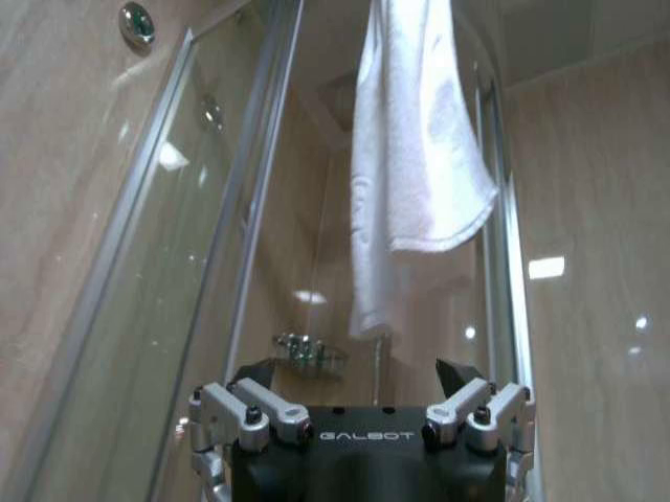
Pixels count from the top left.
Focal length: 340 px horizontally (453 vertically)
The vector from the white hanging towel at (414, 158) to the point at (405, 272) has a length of 0.120 metres.
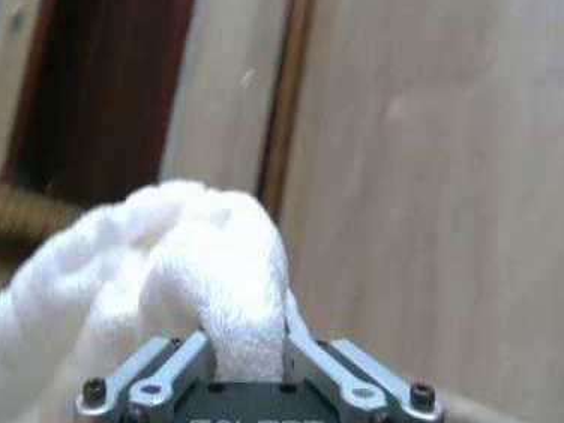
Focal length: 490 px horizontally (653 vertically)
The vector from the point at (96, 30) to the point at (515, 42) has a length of 1.084 metres.
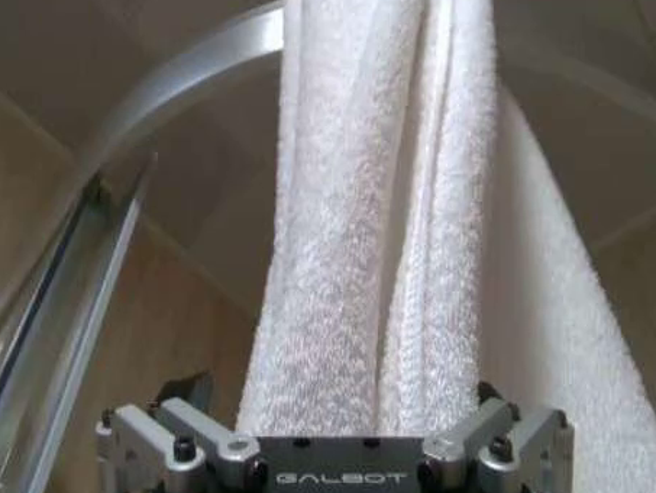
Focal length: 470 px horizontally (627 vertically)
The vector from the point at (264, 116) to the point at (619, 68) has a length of 0.565 metres.
